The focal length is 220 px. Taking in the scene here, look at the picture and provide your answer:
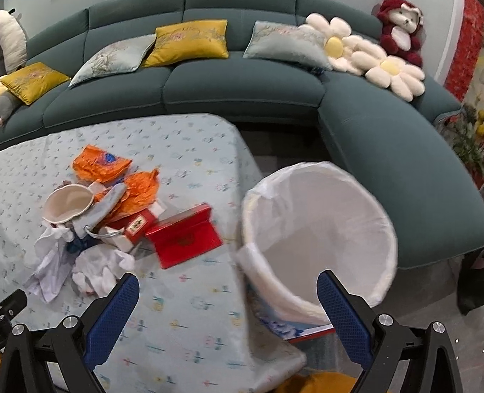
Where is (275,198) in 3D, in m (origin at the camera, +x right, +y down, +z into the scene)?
(0.055, 0.003, 0.362)

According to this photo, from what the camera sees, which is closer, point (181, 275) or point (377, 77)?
point (181, 275)

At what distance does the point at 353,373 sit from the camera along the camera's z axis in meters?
0.490

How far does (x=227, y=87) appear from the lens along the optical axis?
837 mm

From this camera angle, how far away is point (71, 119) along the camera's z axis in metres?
0.781

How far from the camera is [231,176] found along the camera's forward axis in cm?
38.1

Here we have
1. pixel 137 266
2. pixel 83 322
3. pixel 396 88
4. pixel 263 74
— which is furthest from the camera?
pixel 396 88

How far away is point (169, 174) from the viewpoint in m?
0.376

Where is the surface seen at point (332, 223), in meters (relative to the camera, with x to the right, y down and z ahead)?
(0.190, 0.054, 0.432)

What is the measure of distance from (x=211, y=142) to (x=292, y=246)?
11.79 inches

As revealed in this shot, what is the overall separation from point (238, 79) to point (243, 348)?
3.013 ft

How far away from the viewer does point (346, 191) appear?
375mm

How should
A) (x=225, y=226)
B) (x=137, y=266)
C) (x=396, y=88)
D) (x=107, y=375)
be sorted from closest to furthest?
(x=107, y=375)
(x=137, y=266)
(x=225, y=226)
(x=396, y=88)

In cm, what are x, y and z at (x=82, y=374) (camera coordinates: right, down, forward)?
(-4.7, 5.2, 3.5)

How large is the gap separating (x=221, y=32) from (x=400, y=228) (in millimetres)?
1230

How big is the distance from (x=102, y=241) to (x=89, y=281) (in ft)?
0.209

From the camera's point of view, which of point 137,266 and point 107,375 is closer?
point 107,375

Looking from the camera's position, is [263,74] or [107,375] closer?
[107,375]

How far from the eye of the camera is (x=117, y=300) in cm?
7.9

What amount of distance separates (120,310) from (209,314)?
0.179 m

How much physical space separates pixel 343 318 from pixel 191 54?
3.767 ft

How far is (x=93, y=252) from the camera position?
249 millimetres

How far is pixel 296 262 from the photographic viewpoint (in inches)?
19.24
